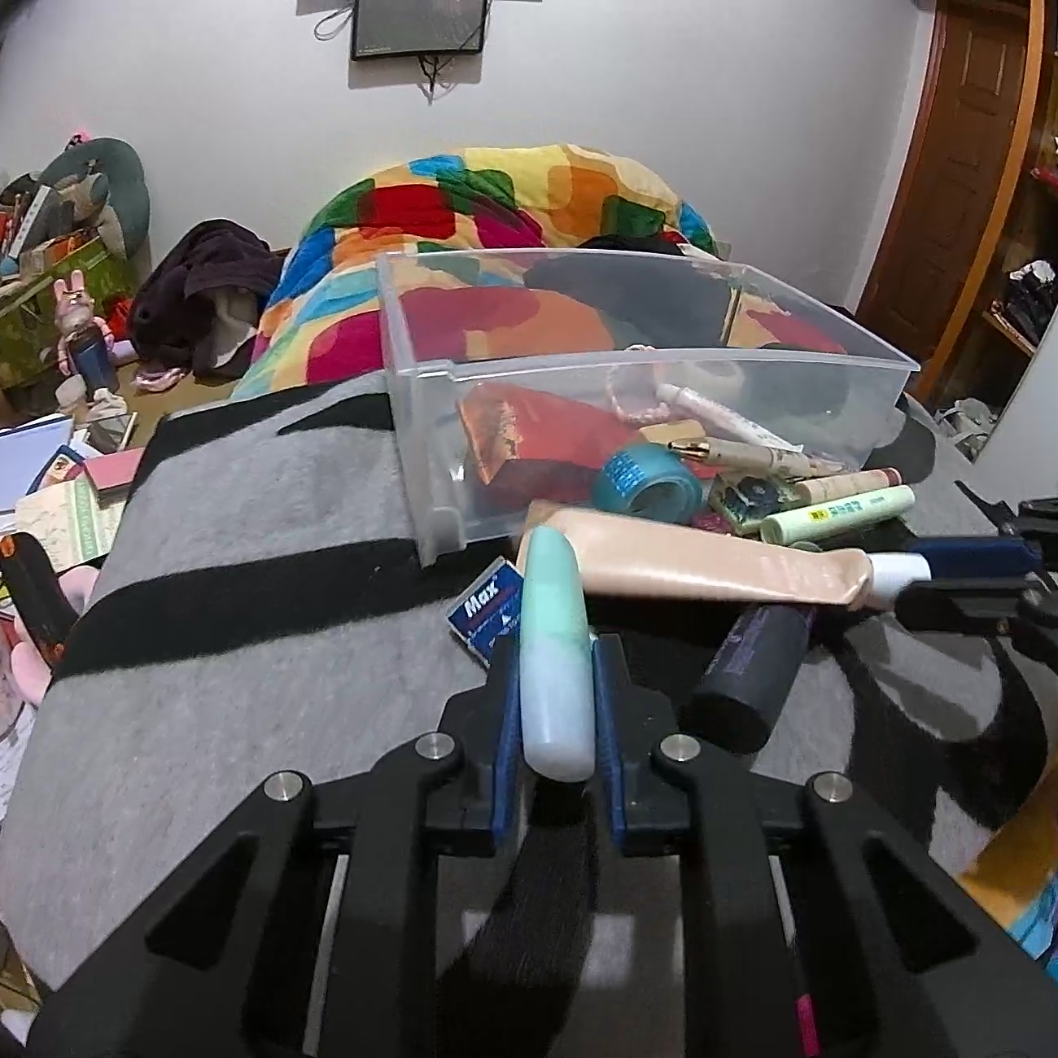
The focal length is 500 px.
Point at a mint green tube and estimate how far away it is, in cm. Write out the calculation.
Pixel: (555, 651)
Opposite edges: (519, 656), (591, 653)
Apparent span = √((591 − 519)² + (656 − 653)²) = 72 px
Physical span ≈ 1.6 cm
Distance from the camera = focal length × physical span ÷ apparent span = 500 × 1.6 ÷ 72 = 11.1 cm
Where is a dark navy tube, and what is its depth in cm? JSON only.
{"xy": [747, 660], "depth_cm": 12.6}
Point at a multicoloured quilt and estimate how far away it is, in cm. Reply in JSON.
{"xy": [496, 203], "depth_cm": 73.1}
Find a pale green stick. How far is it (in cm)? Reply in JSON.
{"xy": [837, 512], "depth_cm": 19.9}
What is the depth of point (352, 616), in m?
0.155
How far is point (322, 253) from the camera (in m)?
0.621
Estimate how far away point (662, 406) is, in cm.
17.0
